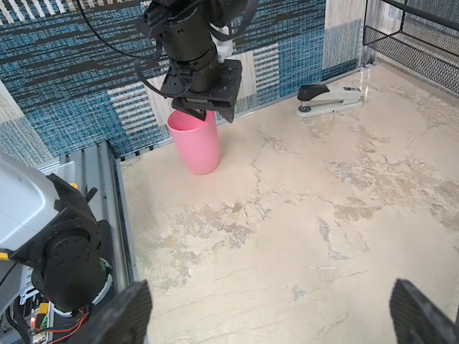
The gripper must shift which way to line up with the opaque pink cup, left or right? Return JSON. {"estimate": "left"}
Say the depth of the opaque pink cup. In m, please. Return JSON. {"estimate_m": 0.477}
